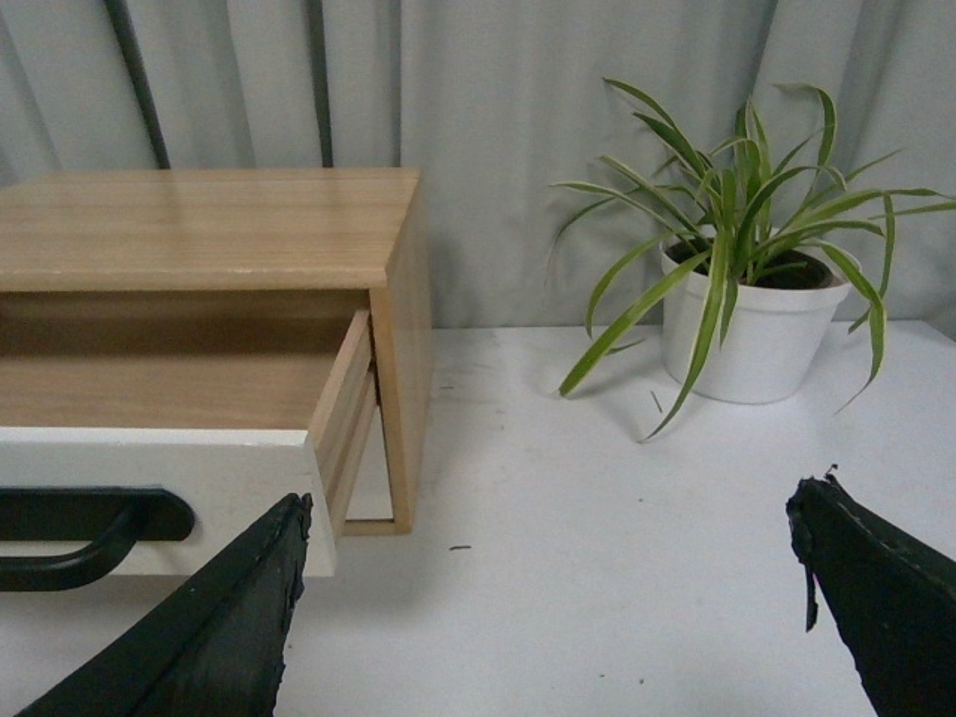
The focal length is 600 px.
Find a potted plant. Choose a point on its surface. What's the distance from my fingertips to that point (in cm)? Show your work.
Where the fingertips would meet: at (524, 499), depth: about 10.0 cm
Potted plant: at (768, 247), depth: about 55.4 cm
Forward = object depth - fingertip depth = 55.4 - 10.0 = 45.4 cm
Right of the fingertips: about 26.4 cm
Down from the fingertips: about -13.4 cm
Distance = sqrt(forward^2 + right^2 + down^2) = sqrt(45.4^2 + 26.4^2 + (-13.4)^2) = 54.2 cm
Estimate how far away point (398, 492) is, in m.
0.41
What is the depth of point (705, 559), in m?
0.41
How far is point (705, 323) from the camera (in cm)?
48.5
